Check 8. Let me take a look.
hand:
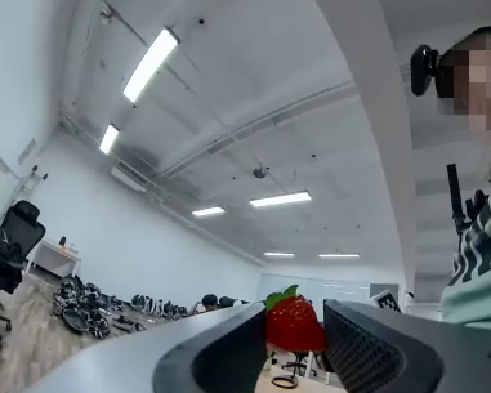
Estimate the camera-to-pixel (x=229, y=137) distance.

About 3.26 meters.

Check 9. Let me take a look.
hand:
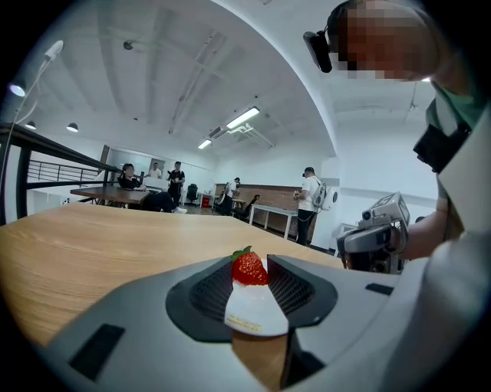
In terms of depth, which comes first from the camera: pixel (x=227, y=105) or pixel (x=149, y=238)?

Pixel (x=149, y=238) is nearer.

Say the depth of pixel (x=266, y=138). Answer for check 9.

The camera is 3.34 meters from pixel (x=266, y=138).

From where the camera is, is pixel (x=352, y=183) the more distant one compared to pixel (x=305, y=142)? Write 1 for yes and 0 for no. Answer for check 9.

0

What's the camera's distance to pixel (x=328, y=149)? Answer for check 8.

Looks like 3.04 meters.

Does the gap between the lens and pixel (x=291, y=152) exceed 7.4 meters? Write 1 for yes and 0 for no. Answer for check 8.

0

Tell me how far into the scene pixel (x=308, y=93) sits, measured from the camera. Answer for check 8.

Roughly 2.20 meters.

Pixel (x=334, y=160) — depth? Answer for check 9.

About 2.13 meters.

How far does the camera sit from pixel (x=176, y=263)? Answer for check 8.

Close to 5.83 meters.

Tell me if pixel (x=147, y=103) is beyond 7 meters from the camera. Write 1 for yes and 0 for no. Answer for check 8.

0

